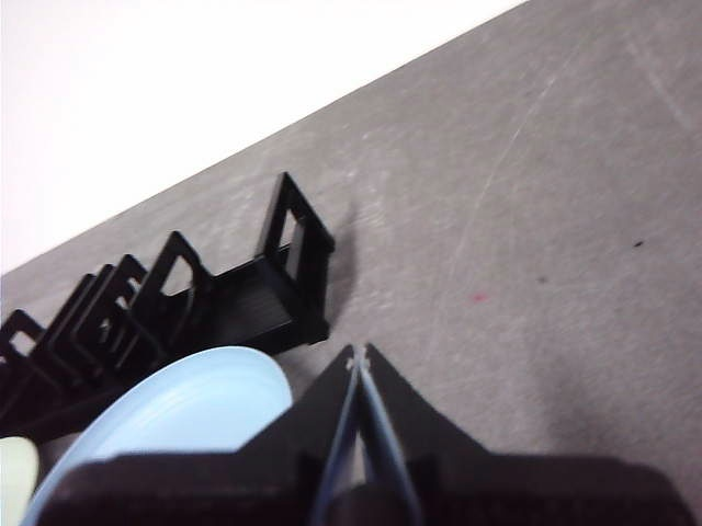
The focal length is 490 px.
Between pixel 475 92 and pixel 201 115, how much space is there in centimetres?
45.5

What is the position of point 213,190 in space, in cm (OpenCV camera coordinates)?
(-21.1, -10.3, 71.5)

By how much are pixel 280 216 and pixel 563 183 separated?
19.8 cm

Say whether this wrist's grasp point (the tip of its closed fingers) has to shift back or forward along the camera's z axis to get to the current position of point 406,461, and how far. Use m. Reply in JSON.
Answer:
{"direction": "back", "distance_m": 0.060}

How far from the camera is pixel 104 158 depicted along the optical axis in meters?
0.824

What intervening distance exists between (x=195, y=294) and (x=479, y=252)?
245 millimetres

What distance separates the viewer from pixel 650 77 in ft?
1.268

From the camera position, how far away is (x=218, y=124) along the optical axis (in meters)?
0.789

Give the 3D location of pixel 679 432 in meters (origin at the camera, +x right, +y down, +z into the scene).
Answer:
(0.126, 0.068, 0.195)

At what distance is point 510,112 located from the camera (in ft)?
1.498

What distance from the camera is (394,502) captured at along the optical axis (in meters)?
0.070

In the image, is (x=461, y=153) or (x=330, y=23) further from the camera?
(x=330, y=23)

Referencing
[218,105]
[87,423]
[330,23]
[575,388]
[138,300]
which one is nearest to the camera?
[575,388]

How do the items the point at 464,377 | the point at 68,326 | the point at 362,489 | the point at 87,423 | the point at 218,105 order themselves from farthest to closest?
1. the point at 218,105
2. the point at 87,423
3. the point at 68,326
4. the point at 464,377
5. the point at 362,489

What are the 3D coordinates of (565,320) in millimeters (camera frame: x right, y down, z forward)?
(107, 31, 259)

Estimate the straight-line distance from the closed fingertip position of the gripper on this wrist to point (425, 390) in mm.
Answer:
147

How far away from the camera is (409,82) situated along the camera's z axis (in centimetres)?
65.3

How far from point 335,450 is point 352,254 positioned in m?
0.326

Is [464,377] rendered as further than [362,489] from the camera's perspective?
Yes

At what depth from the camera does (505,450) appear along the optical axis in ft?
0.734

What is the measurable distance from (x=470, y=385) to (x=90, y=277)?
1.154ft

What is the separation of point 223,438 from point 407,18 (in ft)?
2.042

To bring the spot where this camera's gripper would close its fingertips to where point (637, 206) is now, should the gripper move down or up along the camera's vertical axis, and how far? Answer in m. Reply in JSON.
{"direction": "up", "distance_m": 0.058}

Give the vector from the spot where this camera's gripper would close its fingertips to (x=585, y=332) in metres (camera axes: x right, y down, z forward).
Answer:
(0.113, 0.010, 0.114)

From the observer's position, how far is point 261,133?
798 mm

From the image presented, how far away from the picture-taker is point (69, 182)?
0.850m

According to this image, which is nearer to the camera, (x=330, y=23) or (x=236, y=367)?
(x=236, y=367)
